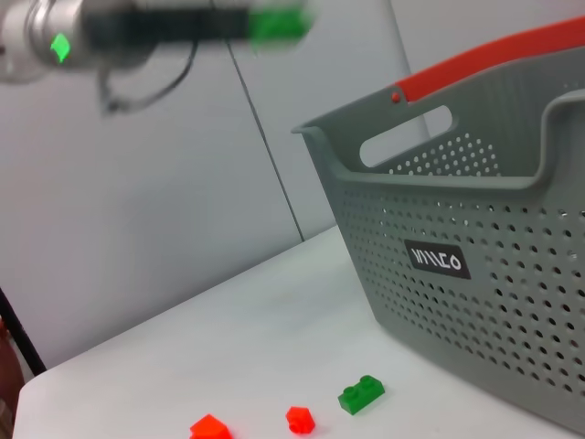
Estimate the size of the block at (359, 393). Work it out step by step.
True size ≈ 3.3 cm
Edges: (342, 406), (379, 381)
Size in the image = sqrt((379 - 342)^2 + (406 - 381)^2) = 45 px
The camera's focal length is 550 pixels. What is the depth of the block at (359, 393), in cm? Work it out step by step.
Depth = focal length * true size / size in the image = 550 * 3.3 / 45 = 40.3 cm
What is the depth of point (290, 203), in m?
0.818
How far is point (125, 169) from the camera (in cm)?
73.3
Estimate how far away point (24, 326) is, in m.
0.737
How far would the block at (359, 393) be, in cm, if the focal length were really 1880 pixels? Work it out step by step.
Depth = focal length * true size / size in the image = 1880 * 3.3 / 45 = 137.9 cm
